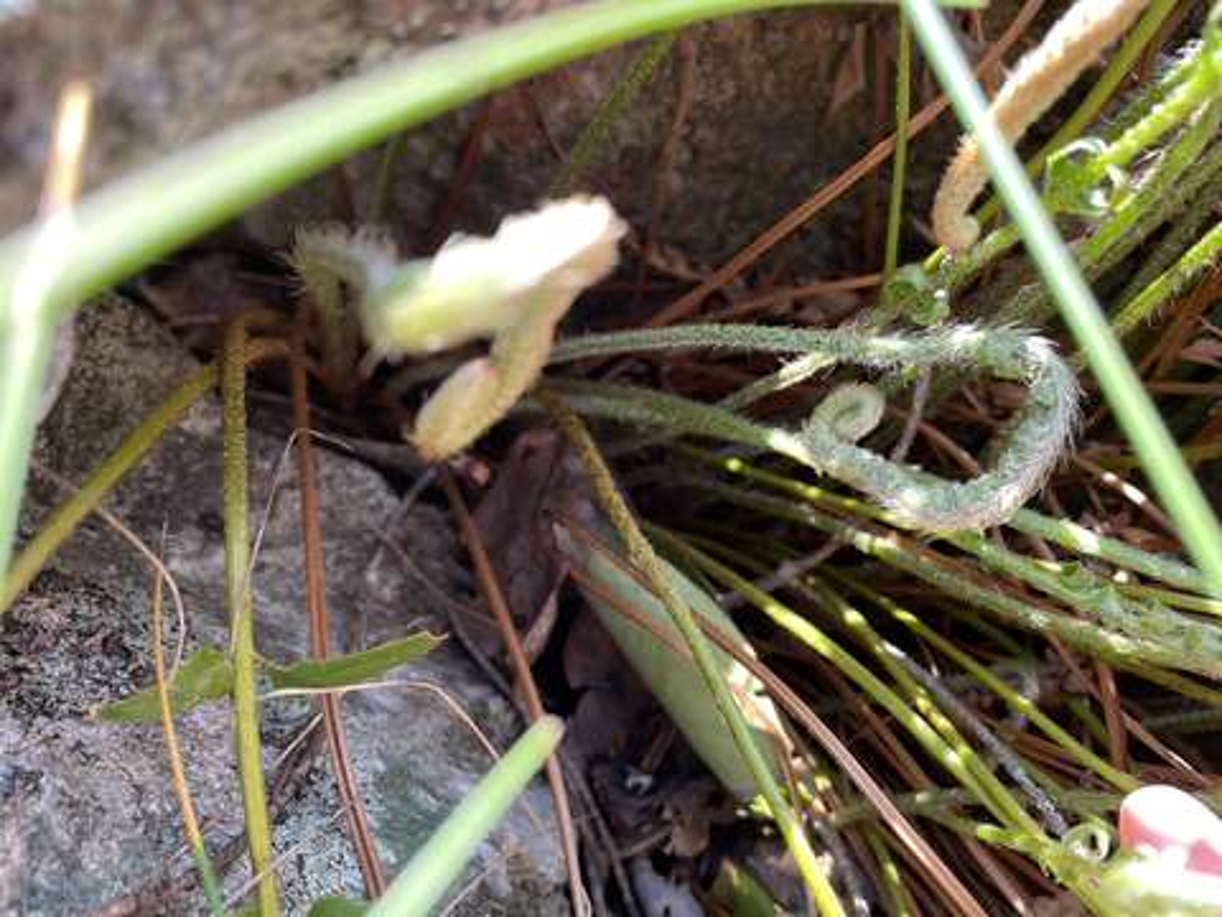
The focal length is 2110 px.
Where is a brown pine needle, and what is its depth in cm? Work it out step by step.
Location: (322, 627)
Endpoints: (296, 327), (372, 897)
Size in the image = √((372 − 296)² + (897 − 327)²) = 575 px
Physical size ≈ 5.0 cm
Depth = focal length × physical size ÷ size in the image = 2110 × 5.0 ÷ 575 = 18.3 cm
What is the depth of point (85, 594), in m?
0.189
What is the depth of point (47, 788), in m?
0.174
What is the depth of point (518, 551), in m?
0.228
